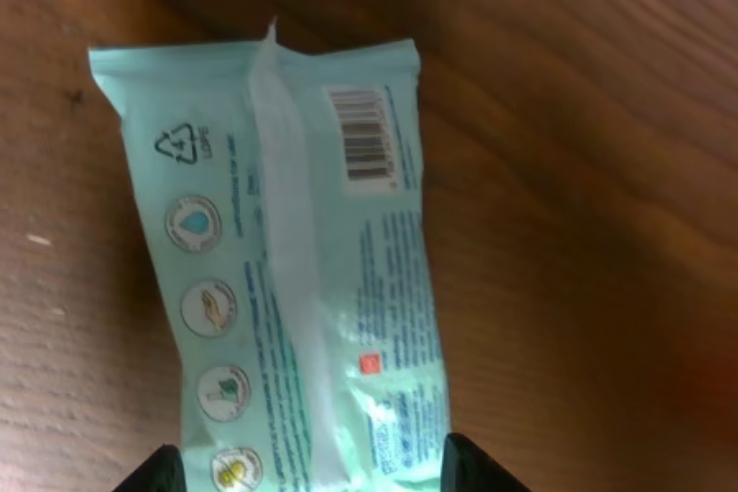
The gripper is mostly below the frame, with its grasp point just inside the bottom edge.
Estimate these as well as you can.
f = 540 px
Query: how far ahead of the gripper tips is the barcode near (359, 104) along its axis
Reply in plain English.
Result: Along where the gripper points, the separation between its tips and the barcode near (359, 104) is 0.06 m.
Query: How far does the TCP still need to travel forward to reach the level of the packet near (275, 148)? Reply in plain English.
Result: Moving straight along its axis, the tool tip reaches the level of the packet near (275, 148) after 0.05 m.
Query: What's the left-right and up-down distance between where the gripper is pointing and the packet near (275, 148)? Reply in plain English.
Result: You point straight at the packet near (275, 148) after moving 0.01 m left and 0.05 m up.
Query: Vertically, in the tool's frame, how far is it from the tool tip's line to the barcode near (359, 104)? Reply in plain English.
Result: Relative to where the jaws point in the wrist view, the barcode near (359, 104) is 0.06 m up.
Query: Do we move right or left to line up with the barcode near (359, 104)? Reply in plain English.
Result: The lateral correction needed for the barcode near (359, 104) is to the right.
